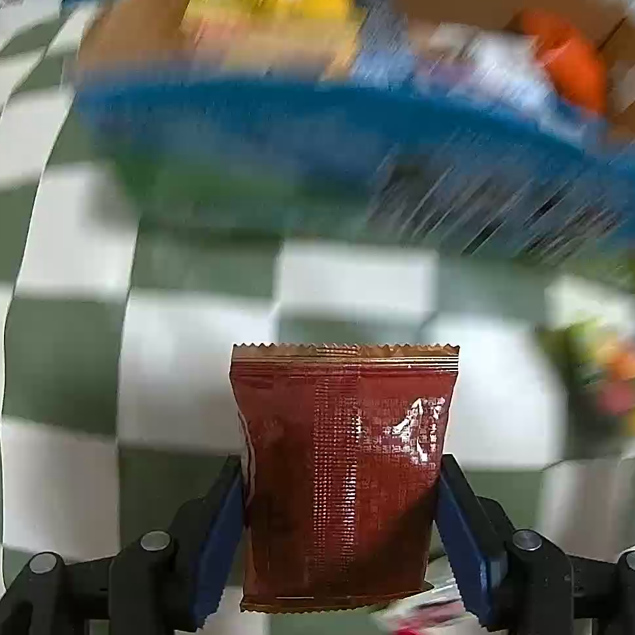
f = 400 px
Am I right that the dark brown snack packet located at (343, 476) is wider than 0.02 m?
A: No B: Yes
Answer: B: Yes
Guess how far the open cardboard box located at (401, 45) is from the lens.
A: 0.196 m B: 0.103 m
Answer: A: 0.196 m
